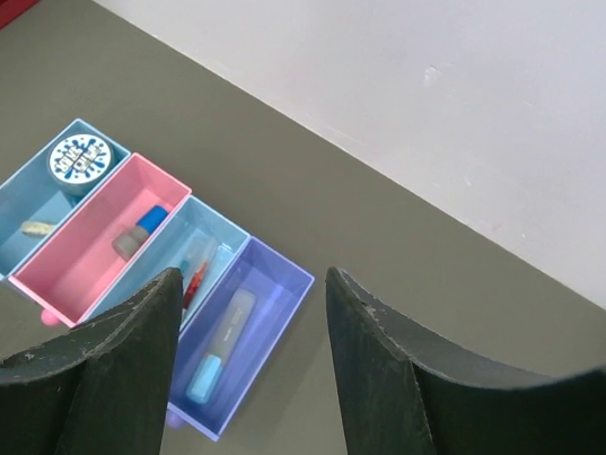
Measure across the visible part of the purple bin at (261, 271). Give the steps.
Real span ≈ 18.0 cm
Edges: (176, 425), (280, 254)
Span in pixels = √((280 − 176)² + (425 − 254)²) = 200 px
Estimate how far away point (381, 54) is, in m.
0.435
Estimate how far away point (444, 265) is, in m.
0.528
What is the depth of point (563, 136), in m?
0.394
